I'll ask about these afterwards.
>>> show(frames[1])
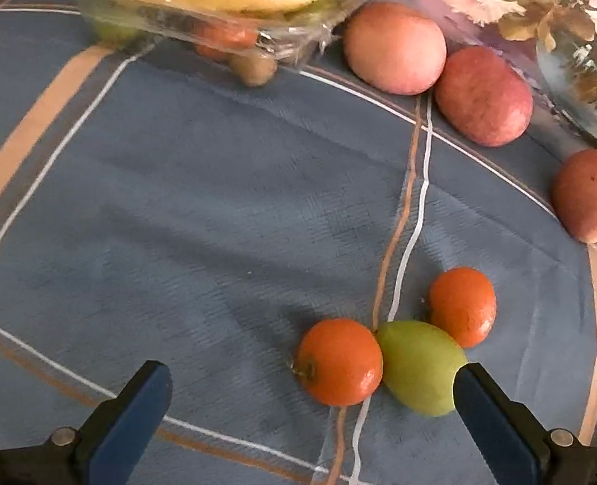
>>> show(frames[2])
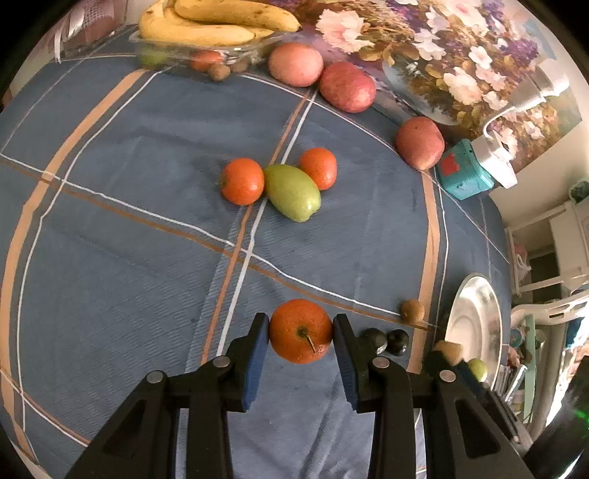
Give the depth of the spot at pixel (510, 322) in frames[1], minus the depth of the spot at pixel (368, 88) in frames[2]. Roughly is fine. -0.04 m
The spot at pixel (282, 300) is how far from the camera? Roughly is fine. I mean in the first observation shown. 0.15 m
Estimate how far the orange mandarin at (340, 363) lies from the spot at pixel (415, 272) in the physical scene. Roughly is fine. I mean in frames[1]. 0.08 m
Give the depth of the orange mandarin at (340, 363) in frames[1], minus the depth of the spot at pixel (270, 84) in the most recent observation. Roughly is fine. -0.10 m
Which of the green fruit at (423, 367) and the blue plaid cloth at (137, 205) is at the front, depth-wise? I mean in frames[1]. The green fruit
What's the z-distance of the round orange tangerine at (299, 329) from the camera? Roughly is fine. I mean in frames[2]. 0.11 m
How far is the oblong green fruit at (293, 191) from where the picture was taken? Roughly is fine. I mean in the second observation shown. 0.17 m
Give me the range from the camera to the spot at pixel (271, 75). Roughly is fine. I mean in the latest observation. 0.23 m
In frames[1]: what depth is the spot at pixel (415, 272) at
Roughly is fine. 0.17 m
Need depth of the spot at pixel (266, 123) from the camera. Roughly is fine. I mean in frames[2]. 0.20 m
